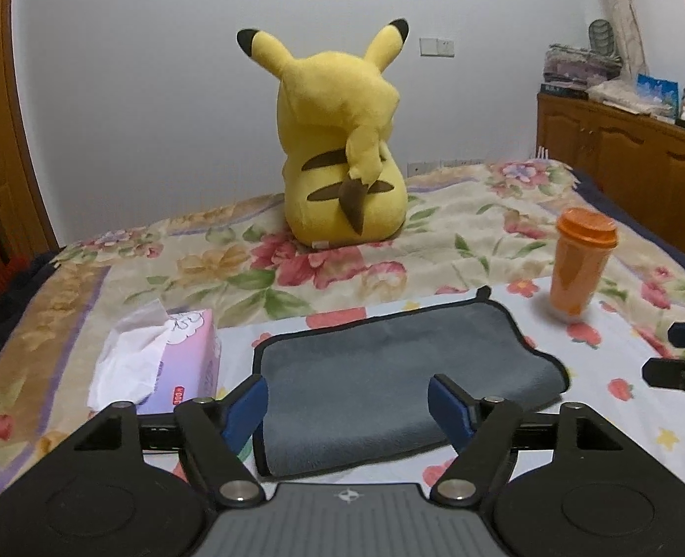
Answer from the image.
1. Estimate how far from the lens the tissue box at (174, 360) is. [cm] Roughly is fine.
Maybe 32 centimeters.
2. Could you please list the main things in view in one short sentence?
There is a yellow Pikachu plush, a tissue box, a grey cloth with black edging, an orange lidded cup, a floral bed cover and a wooden cabinet.
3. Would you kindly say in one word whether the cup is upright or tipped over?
Upright
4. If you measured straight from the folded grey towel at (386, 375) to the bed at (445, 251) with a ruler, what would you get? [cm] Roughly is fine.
Best guess: 34 centimeters.
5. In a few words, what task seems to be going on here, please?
Handling or folding a grey cloth
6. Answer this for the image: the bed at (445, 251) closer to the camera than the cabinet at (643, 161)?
yes
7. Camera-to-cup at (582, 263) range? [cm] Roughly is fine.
Somewhere near 36 centimeters.
